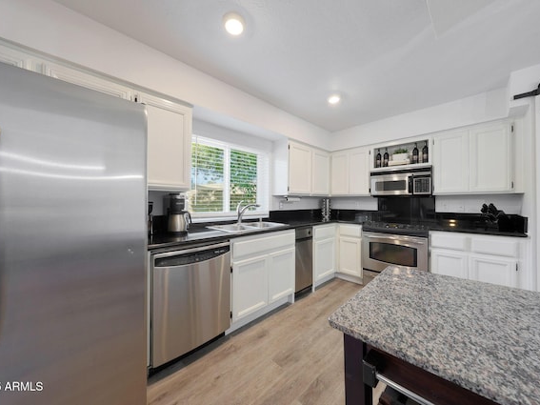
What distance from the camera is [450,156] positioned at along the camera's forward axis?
263 cm

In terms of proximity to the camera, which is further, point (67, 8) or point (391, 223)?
point (391, 223)

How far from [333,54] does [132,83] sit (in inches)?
65.5

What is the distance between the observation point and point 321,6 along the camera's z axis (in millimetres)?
1383

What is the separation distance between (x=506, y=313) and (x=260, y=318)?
6.93 ft

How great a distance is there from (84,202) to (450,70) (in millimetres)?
3095

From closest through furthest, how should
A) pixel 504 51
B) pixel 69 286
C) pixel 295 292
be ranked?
pixel 69 286
pixel 504 51
pixel 295 292

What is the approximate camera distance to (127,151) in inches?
49.1

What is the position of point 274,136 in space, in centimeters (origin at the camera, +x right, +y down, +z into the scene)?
(9, -94, 305)

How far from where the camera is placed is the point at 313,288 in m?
2.99

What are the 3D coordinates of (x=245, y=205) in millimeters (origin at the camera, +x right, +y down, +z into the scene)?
(-338, 43, 3073)

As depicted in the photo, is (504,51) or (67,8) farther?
(504,51)

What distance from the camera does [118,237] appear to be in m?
1.21

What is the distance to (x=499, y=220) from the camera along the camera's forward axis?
2.31 meters

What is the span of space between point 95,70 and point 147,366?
6.71ft

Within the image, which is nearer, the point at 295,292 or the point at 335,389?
the point at 335,389

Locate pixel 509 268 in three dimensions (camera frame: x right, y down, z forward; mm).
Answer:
(2449, 672, 2050)

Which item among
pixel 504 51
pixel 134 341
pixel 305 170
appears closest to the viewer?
pixel 134 341

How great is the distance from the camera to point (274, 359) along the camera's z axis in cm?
174

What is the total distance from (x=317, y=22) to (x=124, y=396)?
105 inches

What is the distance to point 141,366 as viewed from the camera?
4.25 feet

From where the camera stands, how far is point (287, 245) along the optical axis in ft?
8.50

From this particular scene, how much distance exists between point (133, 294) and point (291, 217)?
2.62 m
